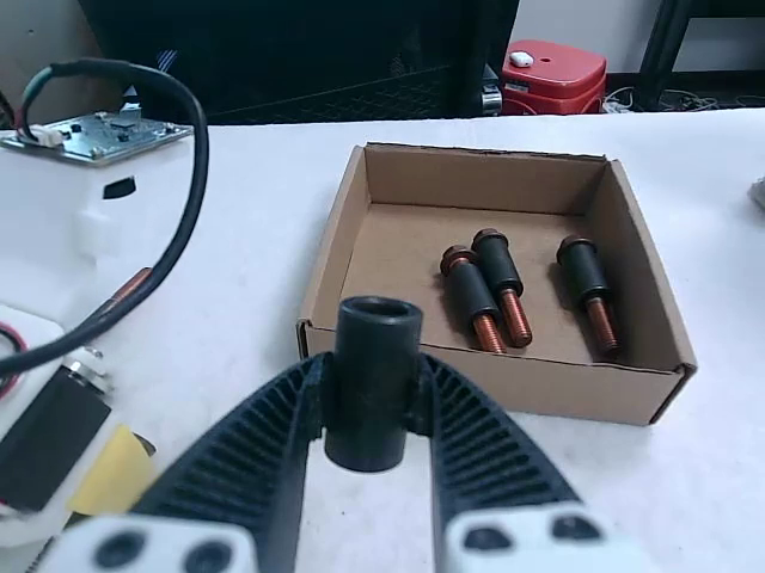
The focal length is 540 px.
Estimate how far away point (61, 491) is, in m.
0.152
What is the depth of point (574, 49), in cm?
138.0
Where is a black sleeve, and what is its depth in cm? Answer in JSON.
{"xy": [372, 357], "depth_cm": 11.8}
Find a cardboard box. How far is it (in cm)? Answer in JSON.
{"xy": [502, 382], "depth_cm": 22.3}
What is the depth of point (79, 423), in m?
0.156
